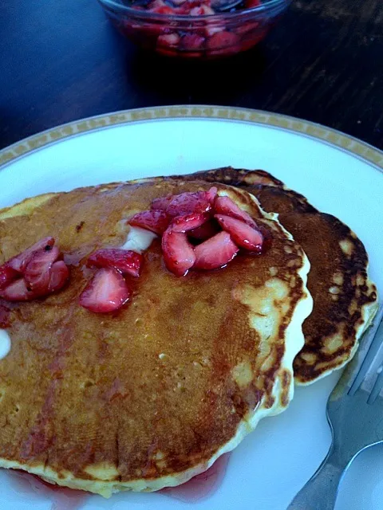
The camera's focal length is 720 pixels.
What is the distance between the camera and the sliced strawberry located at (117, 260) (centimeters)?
~33.2 centimeters.
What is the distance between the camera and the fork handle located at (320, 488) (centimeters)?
~29.3 centimeters.
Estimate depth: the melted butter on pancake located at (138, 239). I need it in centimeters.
~34.9 centimeters.
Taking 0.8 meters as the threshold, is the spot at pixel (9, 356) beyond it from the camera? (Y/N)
N.
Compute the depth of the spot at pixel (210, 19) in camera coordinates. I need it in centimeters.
~46.0 centimeters.
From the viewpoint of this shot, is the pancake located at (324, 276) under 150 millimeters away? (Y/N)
N.
